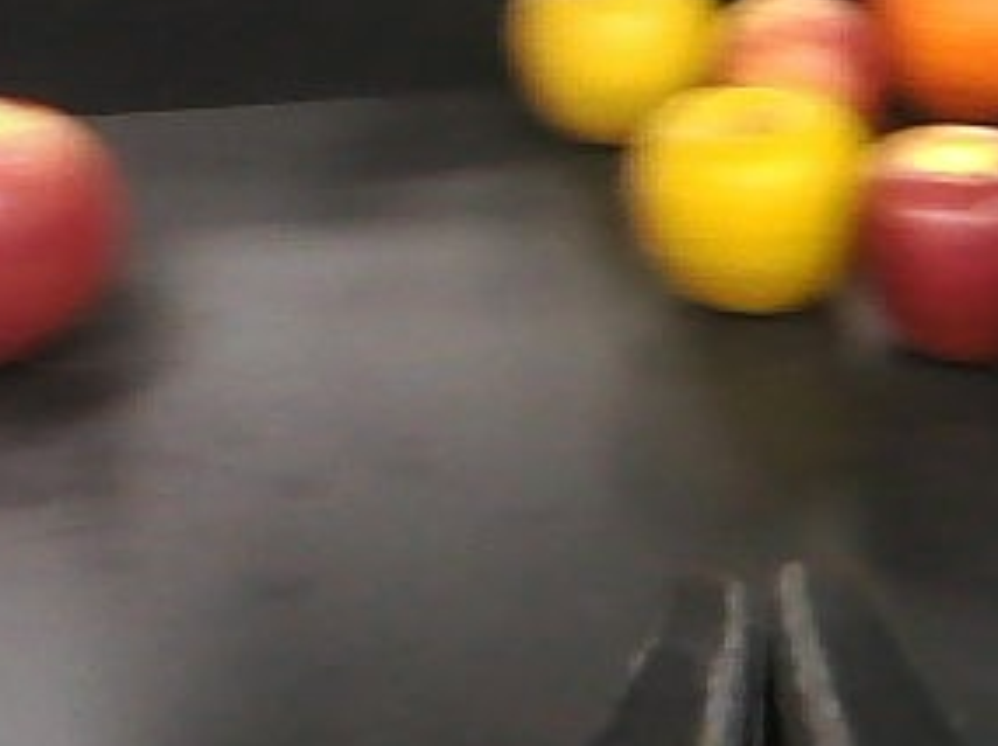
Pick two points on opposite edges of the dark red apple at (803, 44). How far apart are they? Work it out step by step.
Physical span: about 7.3 cm
Edges: (718, 21), (888, 67)
Span in pixels = sqrt((888 - 718)^2 + (67 - 21)^2) = 176 px
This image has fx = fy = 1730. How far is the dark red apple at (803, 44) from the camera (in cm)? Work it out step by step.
Depth = focal length * physical span / span in pixels = 1730 * 7.3 / 176 = 71.8 cm
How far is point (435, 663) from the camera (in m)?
0.475
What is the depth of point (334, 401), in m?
0.586
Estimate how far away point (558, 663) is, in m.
0.472
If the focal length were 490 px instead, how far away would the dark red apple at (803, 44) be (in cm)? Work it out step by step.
Depth = focal length * physical span / span in pixels = 490 * 7.3 / 176 = 20.3 cm
